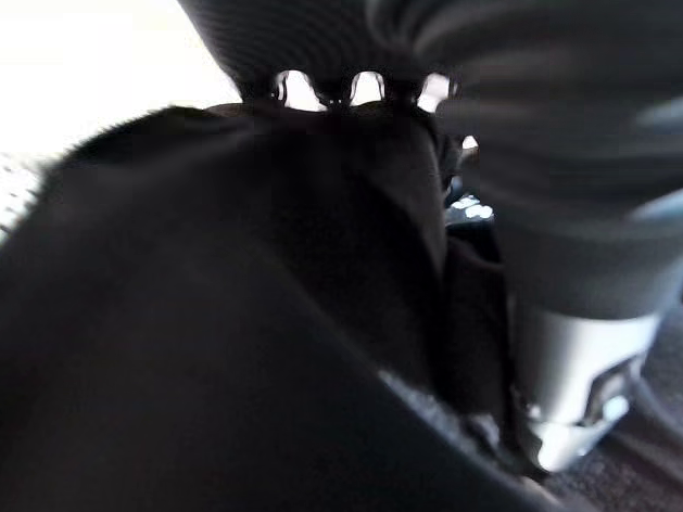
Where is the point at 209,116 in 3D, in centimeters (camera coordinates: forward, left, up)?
(10.2, 3.8, 4.0)

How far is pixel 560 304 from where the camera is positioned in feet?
0.201

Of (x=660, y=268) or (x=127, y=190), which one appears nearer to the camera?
(x=660, y=268)

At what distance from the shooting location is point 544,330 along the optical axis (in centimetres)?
6.5

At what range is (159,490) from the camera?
0.142 feet

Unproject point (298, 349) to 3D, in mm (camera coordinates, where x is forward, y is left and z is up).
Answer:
(61, 8, -17)

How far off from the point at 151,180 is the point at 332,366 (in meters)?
0.057

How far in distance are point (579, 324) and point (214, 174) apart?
8.1 cm

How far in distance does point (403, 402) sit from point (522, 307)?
3.2cm

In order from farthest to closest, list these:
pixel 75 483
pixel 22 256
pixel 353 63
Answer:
1. pixel 353 63
2. pixel 22 256
3. pixel 75 483

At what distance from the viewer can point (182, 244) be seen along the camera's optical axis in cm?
7.0

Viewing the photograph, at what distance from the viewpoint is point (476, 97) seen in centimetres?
5.6

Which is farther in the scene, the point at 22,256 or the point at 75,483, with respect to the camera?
the point at 22,256

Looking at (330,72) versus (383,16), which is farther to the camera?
(330,72)

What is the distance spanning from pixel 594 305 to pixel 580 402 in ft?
0.083

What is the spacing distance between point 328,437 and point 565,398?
0.053 meters

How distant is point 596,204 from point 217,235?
2.64 inches

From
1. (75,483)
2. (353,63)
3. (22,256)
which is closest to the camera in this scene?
(75,483)

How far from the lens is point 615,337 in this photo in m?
0.060

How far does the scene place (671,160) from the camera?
44mm

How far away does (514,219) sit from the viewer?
5.9 cm

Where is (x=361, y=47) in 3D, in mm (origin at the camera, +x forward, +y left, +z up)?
(84, -5, 50)

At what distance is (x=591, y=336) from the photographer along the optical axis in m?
0.061
